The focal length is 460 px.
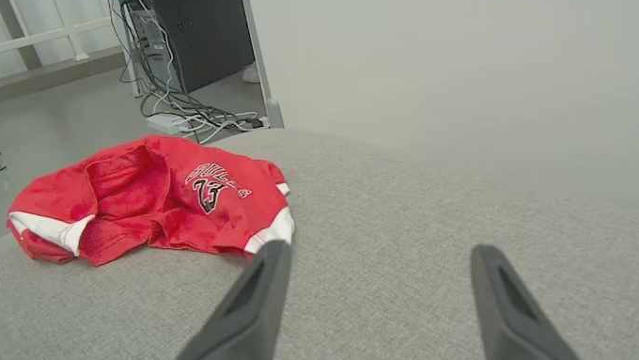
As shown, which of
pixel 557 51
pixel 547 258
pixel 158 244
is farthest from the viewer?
pixel 557 51

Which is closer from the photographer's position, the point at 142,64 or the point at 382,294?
the point at 382,294

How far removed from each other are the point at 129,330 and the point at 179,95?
6.808ft

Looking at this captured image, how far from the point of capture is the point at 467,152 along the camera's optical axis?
771 millimetres

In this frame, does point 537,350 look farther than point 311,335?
No

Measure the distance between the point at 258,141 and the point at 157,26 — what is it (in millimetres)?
1767

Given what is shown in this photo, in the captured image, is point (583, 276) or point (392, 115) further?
point (392, 115)

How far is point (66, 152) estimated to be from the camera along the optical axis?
6.150ft

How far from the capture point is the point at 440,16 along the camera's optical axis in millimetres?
714

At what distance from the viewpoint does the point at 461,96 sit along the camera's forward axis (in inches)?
29.02

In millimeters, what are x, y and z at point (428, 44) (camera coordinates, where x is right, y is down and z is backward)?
(177, -220, -754)

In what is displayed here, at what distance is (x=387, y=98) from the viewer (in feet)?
2.846

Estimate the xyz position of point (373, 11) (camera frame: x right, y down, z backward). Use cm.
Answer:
(9.5, -28.9, -81.6)

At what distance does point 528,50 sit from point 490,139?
155mm

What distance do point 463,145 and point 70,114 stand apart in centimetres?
211.5

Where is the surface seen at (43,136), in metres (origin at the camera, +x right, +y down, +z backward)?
(-1.147, -0.174, -2.107)

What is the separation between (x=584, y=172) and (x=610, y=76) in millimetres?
139

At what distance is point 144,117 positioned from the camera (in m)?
2.083

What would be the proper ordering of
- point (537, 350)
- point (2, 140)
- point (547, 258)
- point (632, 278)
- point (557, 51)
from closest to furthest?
point (537, 350) < point (632, 278) < point (547, 258) < point (557, 51) < point (2, 140)

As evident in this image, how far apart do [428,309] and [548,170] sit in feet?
1.656

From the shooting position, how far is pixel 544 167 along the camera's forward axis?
0.668 meters

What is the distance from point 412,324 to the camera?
24.9 centimetres

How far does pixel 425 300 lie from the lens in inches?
10.45
